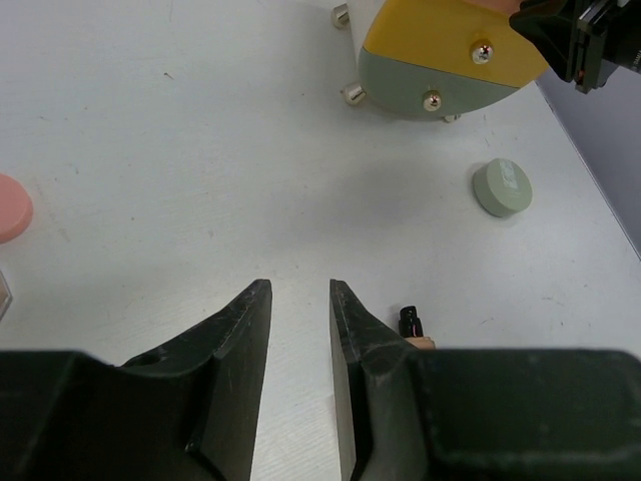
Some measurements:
Prompt: how far the pink round disc from gripper fingers
(in cm)
Response: 27.9 cm

